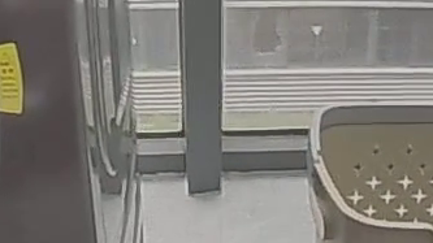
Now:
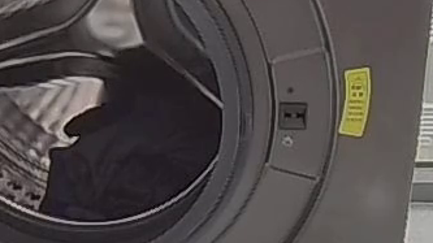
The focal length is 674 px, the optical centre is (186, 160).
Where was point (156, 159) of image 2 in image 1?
out of view
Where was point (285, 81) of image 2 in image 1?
out of view
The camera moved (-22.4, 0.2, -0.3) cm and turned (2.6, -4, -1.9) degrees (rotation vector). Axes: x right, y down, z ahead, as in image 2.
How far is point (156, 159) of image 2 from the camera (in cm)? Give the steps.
Match in image 1: out of view, so can't triangulate
Estimated depth ≈ 62.4 cm
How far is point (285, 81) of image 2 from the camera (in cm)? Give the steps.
Match in image 1: out of view, so can't triangulate
Estimated depth ≈ 51.2 cm
